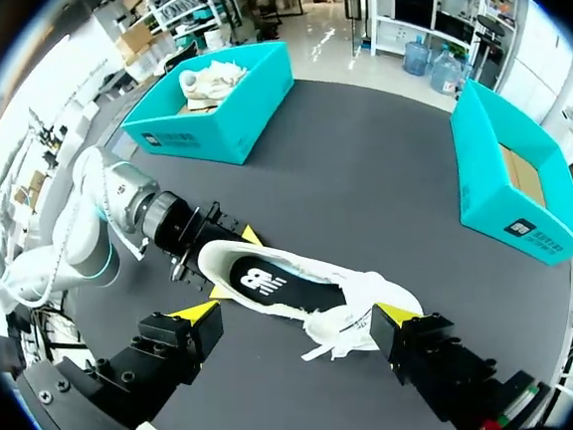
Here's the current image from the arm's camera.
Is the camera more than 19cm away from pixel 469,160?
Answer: yes
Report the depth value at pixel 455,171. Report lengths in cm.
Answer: 31.3
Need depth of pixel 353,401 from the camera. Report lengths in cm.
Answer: 20.5
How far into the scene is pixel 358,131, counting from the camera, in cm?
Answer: 38.8
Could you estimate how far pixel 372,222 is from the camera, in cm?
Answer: 31.1
